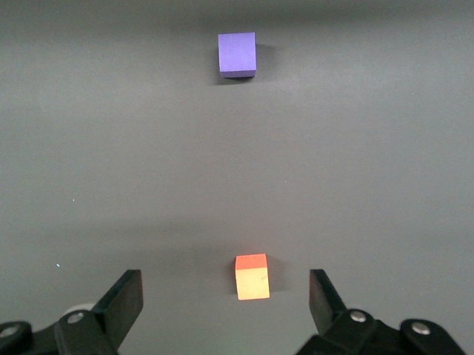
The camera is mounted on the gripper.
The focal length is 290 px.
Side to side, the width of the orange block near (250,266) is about 6.1 cm.
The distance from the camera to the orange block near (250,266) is 55.3 cm.
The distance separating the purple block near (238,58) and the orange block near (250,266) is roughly 37.9 cm.
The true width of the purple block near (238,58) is 5.9 cm.
